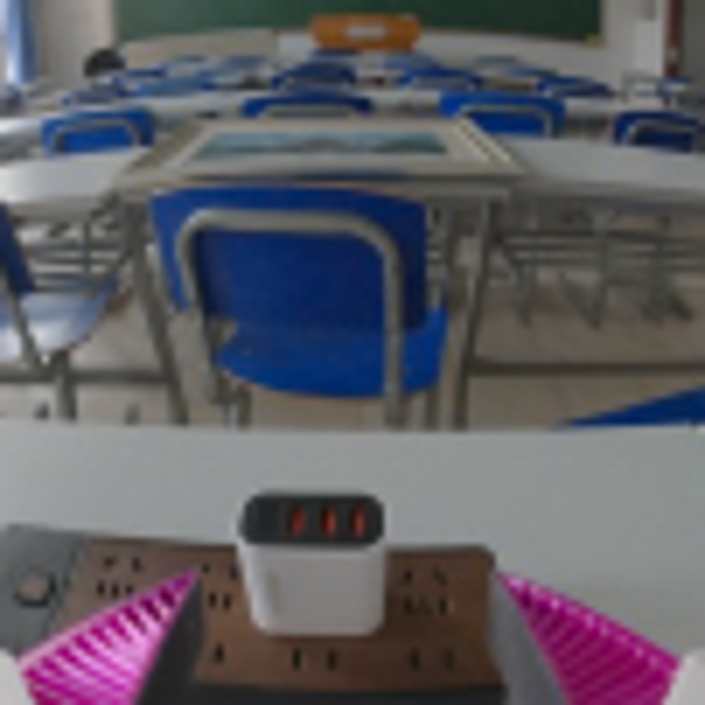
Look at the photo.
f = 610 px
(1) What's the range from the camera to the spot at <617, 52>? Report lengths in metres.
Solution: Around 6.082 metres.
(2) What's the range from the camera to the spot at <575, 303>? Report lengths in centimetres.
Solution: Around 229.0 centimetres.
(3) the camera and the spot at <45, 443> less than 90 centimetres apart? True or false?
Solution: True.
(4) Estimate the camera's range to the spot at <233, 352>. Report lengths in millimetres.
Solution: Around 1060 millimetres.
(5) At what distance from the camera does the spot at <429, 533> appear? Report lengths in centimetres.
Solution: Around 29.5 centimetres.
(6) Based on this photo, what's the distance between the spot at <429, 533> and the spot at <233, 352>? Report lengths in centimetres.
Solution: Around 80.9 centimetres.
